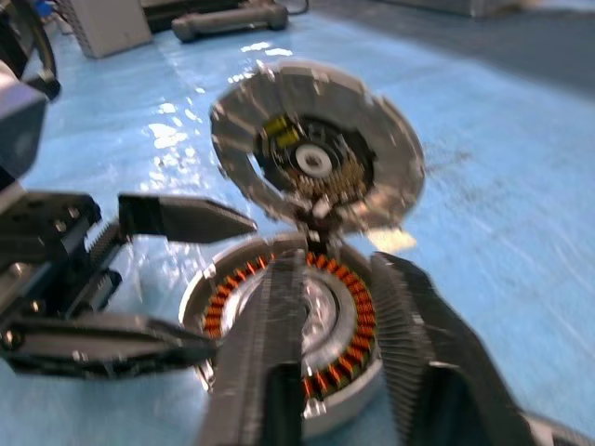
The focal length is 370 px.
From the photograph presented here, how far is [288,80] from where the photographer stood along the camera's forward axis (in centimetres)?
12.4

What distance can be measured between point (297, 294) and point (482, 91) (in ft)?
1.35

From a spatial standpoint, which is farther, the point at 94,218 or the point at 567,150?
the point at 567,150

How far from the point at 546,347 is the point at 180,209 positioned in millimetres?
191

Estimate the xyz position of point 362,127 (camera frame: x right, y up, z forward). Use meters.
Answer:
(0.024, 0.034, 0.129)

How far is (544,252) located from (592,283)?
28 mm

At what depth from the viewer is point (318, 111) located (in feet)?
0.42

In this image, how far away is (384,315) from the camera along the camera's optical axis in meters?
0.08

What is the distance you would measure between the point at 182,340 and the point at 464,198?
0.720 feet

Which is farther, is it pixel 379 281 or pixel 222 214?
pixel 222 214

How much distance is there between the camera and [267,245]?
177mm

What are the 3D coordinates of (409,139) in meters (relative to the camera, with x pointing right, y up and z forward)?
(0.039, 0.028, 0.123)

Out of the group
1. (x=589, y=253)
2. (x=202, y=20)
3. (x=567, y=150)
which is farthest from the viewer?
(x=202, y=20)

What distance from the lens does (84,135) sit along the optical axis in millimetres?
423

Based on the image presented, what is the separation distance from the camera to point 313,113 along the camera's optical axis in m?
0.13

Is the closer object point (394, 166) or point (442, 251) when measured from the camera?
point (394, 166)

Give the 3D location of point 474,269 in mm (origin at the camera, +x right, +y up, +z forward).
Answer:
(106, -27, 212)

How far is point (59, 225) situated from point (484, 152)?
308 mm

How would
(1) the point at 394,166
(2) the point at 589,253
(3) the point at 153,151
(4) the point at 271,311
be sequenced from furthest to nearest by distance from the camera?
(3) the point at 153,151 → (2) the point at 589,253 → (1) the point at 394,166 → (4) the point at 271,311

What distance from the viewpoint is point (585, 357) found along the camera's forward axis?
0.546ft

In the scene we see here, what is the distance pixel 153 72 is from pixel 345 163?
55.9 centimetres

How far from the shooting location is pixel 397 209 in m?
0.15

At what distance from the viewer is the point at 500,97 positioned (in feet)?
1.25
